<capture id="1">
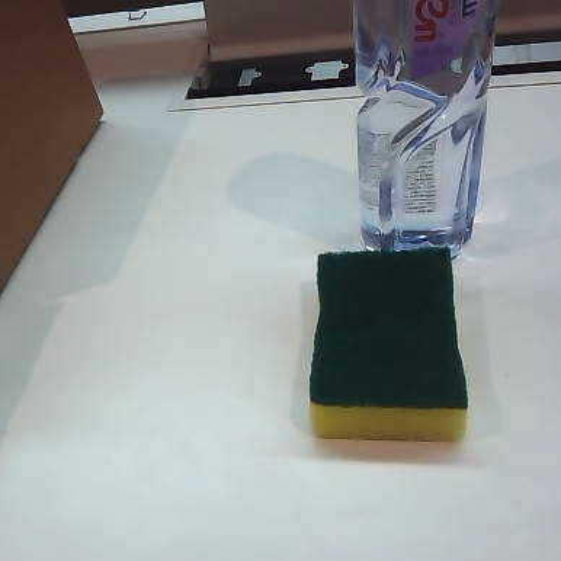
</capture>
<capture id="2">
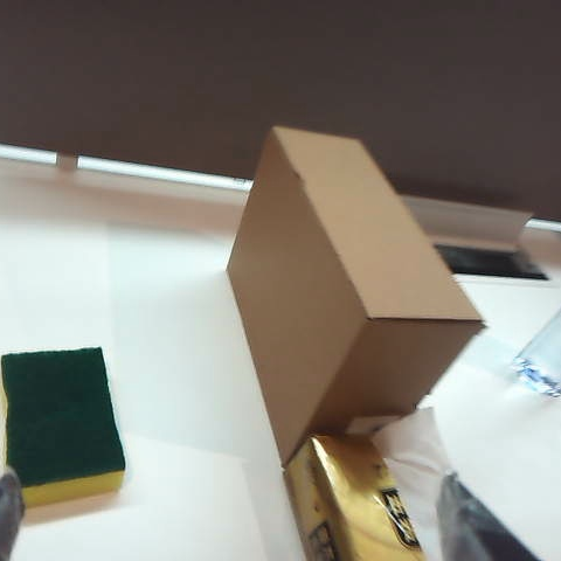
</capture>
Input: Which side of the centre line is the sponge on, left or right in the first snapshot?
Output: Right
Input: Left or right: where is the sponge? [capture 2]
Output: Left
